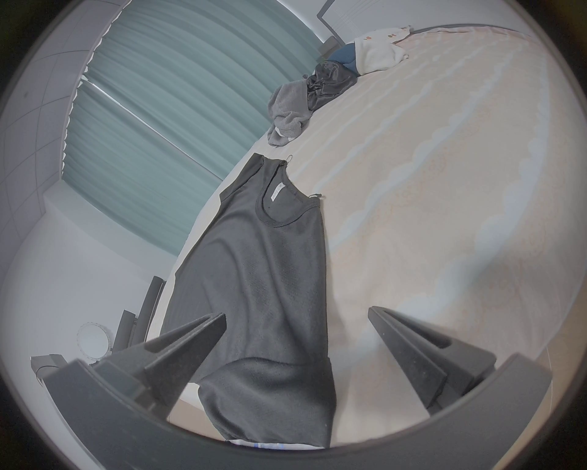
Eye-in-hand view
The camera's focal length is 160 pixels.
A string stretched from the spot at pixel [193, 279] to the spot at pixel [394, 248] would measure 41.8 cm.
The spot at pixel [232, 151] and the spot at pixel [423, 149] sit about 171.5 cm from each other.
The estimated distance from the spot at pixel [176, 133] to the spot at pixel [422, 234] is 196.0 cm.
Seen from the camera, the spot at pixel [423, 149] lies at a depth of 9.6 cm.
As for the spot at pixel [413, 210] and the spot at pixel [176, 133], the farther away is the spot at pixel [176, 133].
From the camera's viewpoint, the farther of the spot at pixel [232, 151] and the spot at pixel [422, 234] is the spot at pixel [232, 151].
